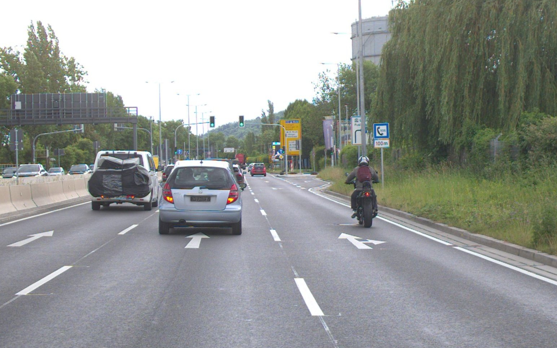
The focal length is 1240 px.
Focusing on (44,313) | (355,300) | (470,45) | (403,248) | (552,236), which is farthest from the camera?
(470,45)

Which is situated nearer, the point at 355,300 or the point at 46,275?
the point at 355,300

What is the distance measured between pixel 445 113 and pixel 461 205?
22980 millimetres

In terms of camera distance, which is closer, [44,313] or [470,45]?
[44,313]

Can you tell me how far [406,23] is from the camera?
187 feet

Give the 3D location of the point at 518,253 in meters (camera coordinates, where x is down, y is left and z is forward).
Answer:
(1.34, -4.08, 21.09)

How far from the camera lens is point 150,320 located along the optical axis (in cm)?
1216

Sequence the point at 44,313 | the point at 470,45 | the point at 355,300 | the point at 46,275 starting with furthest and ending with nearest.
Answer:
the point at 470,45
the point at 46,275
the point at 355,300
the point at 44,313

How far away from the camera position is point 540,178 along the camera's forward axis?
34.3 m

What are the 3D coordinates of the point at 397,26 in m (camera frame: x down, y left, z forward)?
(-6.78, -5.50, 57.39)

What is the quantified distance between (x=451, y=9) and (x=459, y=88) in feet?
11.0

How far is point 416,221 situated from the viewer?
112ft

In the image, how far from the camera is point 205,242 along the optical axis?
25235mm

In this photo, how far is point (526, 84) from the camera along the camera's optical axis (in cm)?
5141

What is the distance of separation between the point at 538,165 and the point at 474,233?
892 centimetres

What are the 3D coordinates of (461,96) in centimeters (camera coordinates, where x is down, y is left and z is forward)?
(-320, -758, 5138)

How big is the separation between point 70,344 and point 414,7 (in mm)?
48276

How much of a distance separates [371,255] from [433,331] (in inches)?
383

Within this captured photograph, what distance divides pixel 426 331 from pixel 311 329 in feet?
3.52

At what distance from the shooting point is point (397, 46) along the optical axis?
183 ft

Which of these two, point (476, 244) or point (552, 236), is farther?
point (476, 244)

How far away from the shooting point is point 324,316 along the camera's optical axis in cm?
1257

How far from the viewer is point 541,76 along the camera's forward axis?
53207 mm
